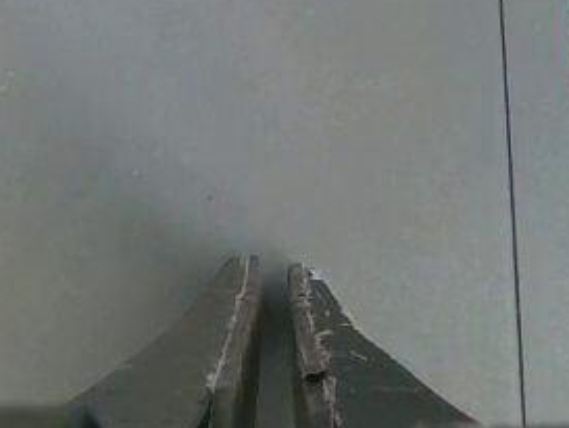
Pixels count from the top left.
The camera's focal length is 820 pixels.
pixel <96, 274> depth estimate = 156 millimetres.
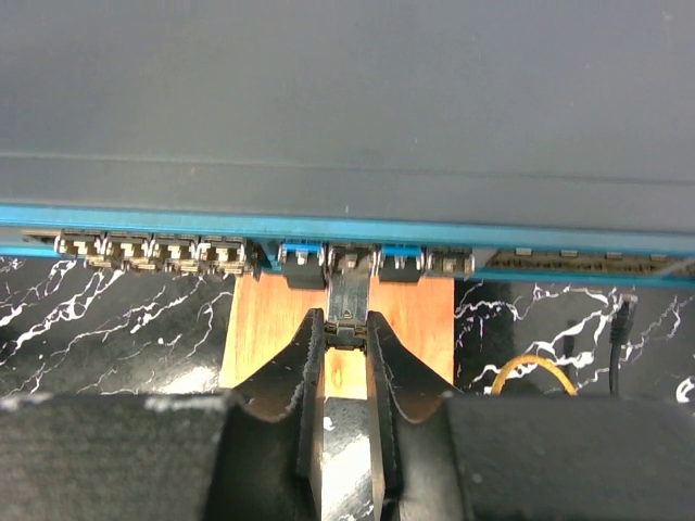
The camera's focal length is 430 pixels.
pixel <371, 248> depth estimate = 124 millimetres.
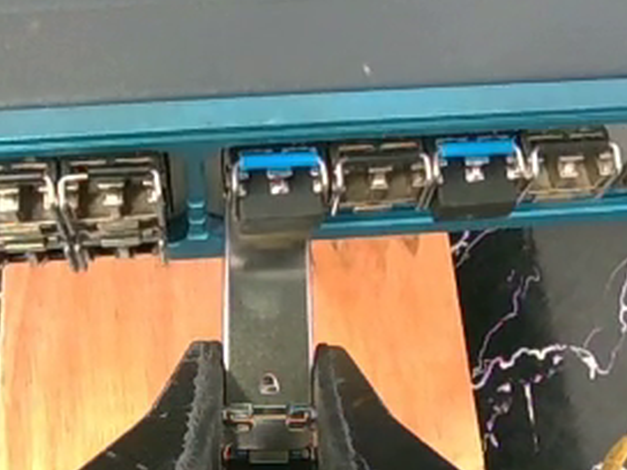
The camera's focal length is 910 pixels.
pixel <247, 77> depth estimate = 124 millimetres.
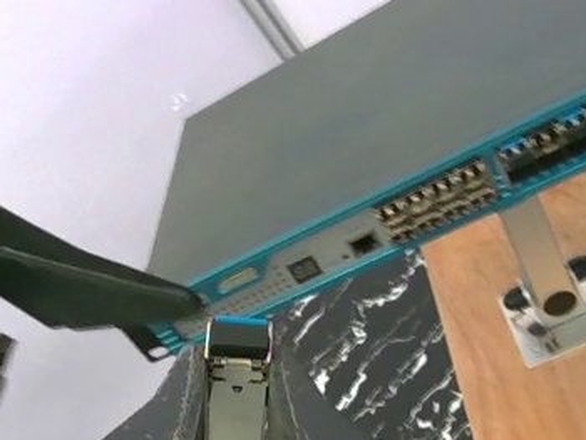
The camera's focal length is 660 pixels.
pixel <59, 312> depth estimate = 223 millimetres.
